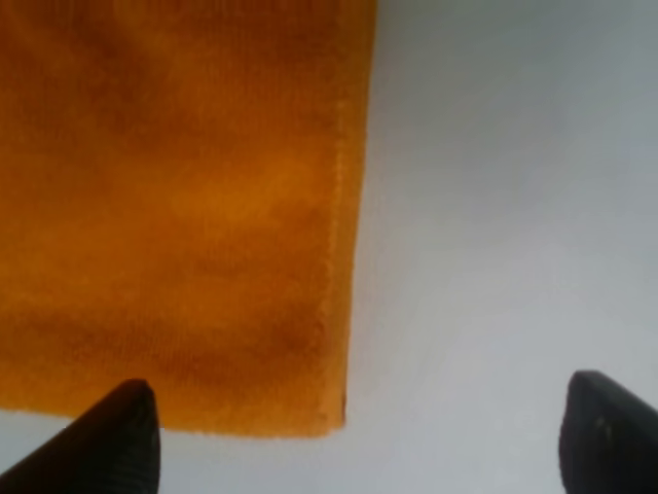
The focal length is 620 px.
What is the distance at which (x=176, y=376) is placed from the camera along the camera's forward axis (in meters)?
0.186

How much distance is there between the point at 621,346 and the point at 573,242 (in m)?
0.034

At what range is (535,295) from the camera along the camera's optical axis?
16.5 cm

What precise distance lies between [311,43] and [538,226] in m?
0.072

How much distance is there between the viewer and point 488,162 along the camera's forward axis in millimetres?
152

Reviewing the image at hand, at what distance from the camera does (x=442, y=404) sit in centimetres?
18.4

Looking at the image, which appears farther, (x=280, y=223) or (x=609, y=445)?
(x=280, y=223)

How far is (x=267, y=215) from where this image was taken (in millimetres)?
166

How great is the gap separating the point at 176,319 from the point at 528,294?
99mm

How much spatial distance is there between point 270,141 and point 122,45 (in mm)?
42

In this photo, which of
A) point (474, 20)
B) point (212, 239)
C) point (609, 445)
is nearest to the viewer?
point (609, 445)

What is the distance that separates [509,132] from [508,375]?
2.73 inches

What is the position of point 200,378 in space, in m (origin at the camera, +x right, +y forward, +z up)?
(-0.037, 0.186, -0.040)

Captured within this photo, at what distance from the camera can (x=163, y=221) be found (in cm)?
17.2

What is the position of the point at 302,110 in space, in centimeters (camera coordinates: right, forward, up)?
(-0.6, 15.4, 3.3)

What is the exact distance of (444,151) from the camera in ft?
0.500

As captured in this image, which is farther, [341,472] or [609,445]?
[341,472]

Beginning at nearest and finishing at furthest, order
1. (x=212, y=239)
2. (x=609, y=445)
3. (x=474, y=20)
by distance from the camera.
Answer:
(x=609, y=445) < (x=474, y=20) < (x=212, y=239)

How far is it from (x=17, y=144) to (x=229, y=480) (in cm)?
12.1

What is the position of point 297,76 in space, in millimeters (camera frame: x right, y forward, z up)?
(-7, 151, 40)

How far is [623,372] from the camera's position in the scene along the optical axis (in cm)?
17.1

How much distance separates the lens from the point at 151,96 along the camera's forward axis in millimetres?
158
